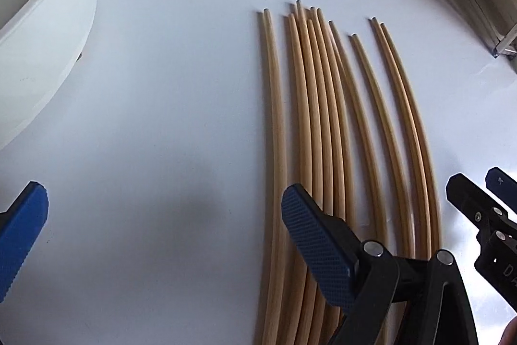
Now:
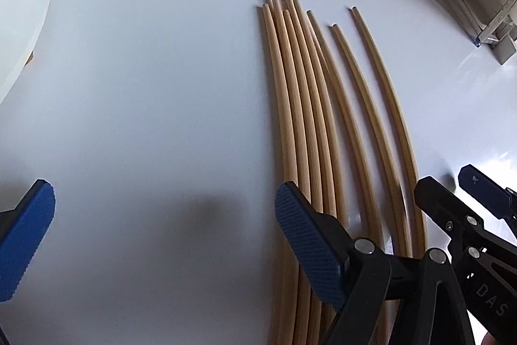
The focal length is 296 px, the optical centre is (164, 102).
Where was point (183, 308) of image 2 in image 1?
[203, 283]
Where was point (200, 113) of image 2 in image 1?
[228, 112]
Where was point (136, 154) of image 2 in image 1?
[170, 146]
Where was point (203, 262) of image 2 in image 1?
[224, 243]
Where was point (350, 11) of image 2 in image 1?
[370, 21]
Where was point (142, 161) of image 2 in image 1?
[176, 152]
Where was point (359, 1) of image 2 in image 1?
[381, 11]
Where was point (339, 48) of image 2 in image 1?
[357, 57]
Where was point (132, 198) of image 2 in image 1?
[165, 183]
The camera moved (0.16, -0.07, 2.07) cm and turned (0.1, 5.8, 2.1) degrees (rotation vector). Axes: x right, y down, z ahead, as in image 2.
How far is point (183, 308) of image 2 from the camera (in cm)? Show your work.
Same point in image 1: (203, 283)
Lens distortion: too large to triangulate
Estimated depth ≈ 10.5 cm
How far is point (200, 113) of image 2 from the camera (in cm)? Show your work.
Same point in image 1: (228, 112)
Lens distortion: small
Corrected for the turn = (228, 112) rotated by (-0.1, -5.8, -2.1) degrees = (198, 111)
Parallax in x = 198 - 200 = -2 px, too small to triangulate
Estimated depth ≈ 15.0 cm
